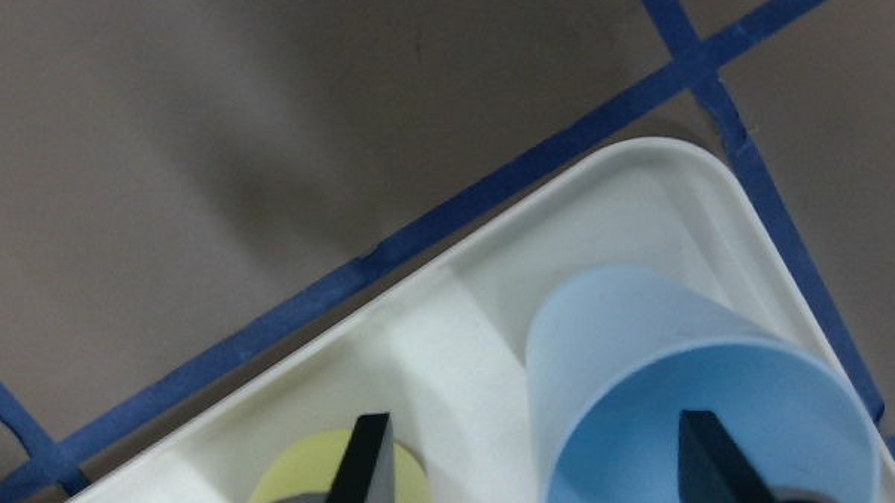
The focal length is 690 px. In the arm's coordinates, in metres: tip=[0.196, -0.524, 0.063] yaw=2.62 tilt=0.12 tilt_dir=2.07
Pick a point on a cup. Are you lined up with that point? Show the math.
Cup: at (627, 347)
Going straight down, the gripper lands at: (534, 445)
Offset right in the picture ≈ 0.020 m
Offset up in the picture ≈ 0.025 m
Picture right, in the arm's axes = (cos(yaw), sin(yaw)) = (cos(2.62), sin(2.62)) = (-0.867, 0.498)
Picture up, in the arm's axes = (-sin(yaw), cos(yaw)) = (-0.498, -0.867)
Move = offset right * picture right + offset up * picture up = 0.020 * (-0.867, 0.498) + 0.025 * (-0.498, -0.867) = (-0.030, -0.012) m
Goal = tip + move = (0.196, -0.524) + (-0.030, -0.012) = (0.166, -0.536) m
Distance to move = sqrt((-0.030)^2 + (-0.012)^2) = 0.032 m
Lined up (within 0.02 m)? 0.032 >= 0.02, so no
